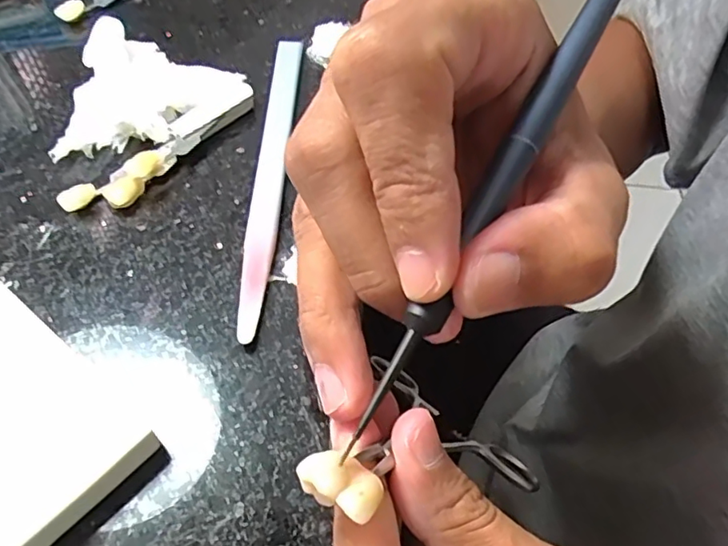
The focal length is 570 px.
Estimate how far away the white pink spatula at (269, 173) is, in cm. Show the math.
Edges: (290, 40), (246, 345)
Physical size ≈ 10.3 cm
Size in pixels = √((290 − 246)² + (345 − 40)²) = 308 px
Distance from the camera = focal length × physical size / size in pixels = 570 × 10.3 / 308 = 19.1 cm
